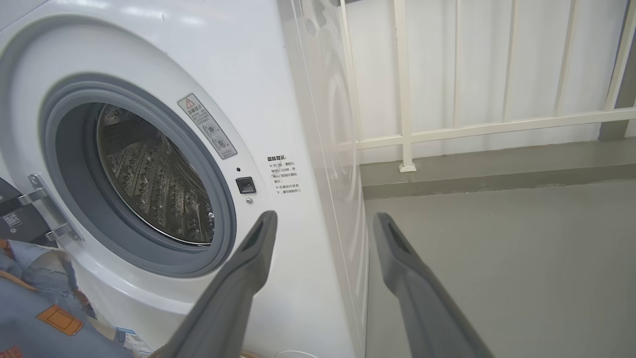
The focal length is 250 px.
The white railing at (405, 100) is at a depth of 936 mm.
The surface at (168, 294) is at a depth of 459 mm.
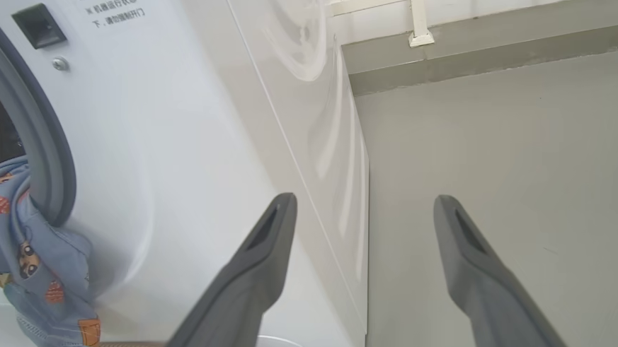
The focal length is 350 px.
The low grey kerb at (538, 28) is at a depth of 845 mm.
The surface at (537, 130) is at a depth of 661 mm.
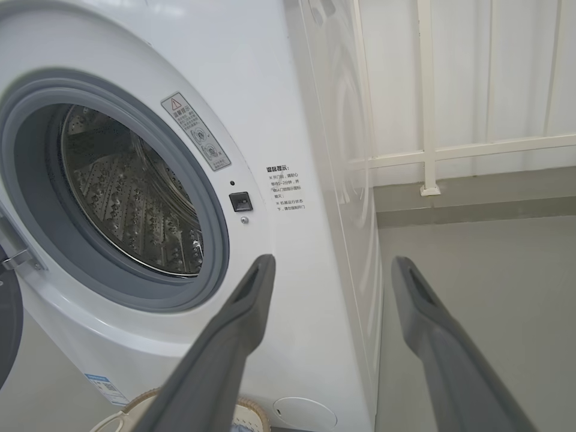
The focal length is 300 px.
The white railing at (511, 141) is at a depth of 861 mm.
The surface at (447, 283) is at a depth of 743 mm.
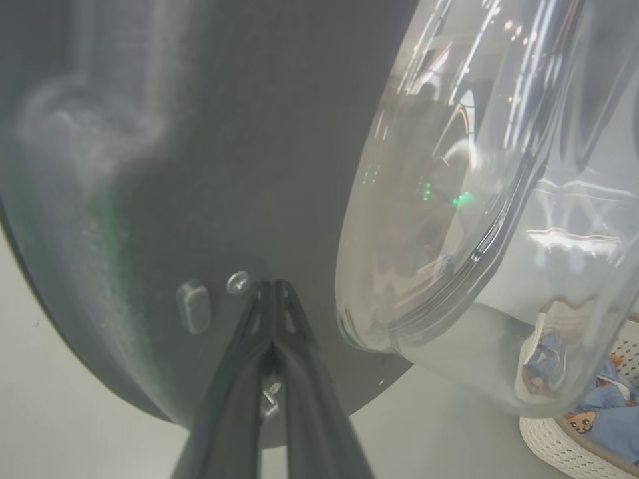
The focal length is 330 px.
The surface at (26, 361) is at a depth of 540 mm.
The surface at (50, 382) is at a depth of 520 mm.
